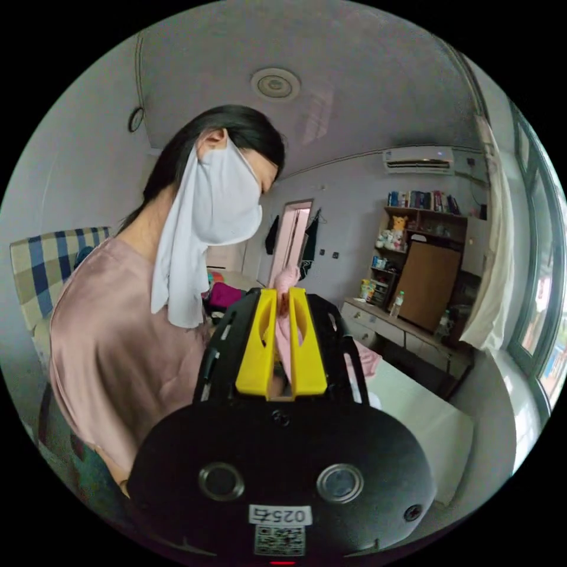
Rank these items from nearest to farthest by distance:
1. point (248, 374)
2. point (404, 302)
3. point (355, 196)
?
point (248, 374) < point (404, 302) < point (355, 196)

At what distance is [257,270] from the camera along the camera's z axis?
4047mm

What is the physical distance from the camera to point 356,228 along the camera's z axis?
212.9 cm

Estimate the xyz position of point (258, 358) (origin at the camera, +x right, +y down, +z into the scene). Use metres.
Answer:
(-0.011, 0.031, 0.069)

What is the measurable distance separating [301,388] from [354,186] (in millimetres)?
2802

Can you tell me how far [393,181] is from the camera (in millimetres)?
1616

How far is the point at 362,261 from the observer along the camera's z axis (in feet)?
6.804

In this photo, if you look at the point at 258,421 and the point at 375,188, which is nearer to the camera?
the point at 258,421

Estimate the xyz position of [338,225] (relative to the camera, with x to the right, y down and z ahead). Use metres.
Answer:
(0.854, -0.978, 2.371)

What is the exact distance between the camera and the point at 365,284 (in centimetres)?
177.5

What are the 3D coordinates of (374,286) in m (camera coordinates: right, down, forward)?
(1.046, -0.035, 1.729)

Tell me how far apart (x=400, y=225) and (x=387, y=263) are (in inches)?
18.92

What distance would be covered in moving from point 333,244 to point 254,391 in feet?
8.611

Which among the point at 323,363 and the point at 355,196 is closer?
the point at 323,363

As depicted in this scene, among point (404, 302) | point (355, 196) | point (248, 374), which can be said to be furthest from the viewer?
point (355, 196)

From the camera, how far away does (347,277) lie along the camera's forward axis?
2.246 meters

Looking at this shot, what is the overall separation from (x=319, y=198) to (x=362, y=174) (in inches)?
34.42

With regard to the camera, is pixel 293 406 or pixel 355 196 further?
pixel 355 196

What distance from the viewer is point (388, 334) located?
1.314m

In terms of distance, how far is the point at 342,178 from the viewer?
223.6 centimetres

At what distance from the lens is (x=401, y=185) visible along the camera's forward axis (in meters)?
1.540

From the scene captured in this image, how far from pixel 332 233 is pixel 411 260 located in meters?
1.333

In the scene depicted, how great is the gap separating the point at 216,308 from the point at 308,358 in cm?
113.2
